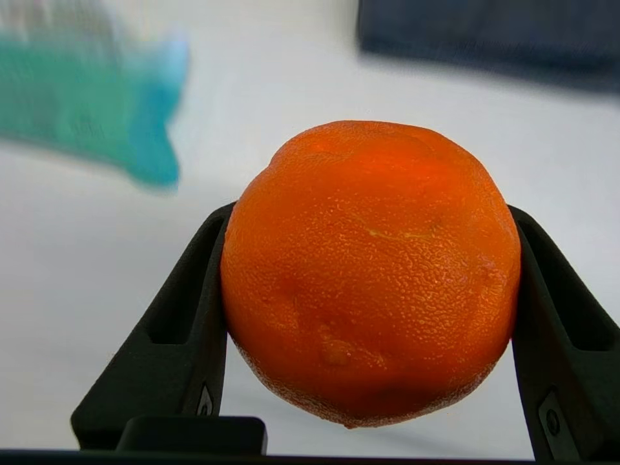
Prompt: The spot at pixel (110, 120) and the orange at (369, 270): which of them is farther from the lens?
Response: The spot at pixel (110, 120).

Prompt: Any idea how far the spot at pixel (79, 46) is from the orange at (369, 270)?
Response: 27 cm.

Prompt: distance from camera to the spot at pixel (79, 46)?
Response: 27 cm.

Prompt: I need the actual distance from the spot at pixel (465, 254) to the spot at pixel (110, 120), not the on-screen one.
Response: 25 cm.

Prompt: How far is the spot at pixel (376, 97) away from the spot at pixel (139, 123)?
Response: 15 cm.

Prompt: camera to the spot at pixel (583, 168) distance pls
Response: 27 cm.

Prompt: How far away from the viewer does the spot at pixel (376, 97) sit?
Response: 27 cm.

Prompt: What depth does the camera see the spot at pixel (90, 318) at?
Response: 26 cm.

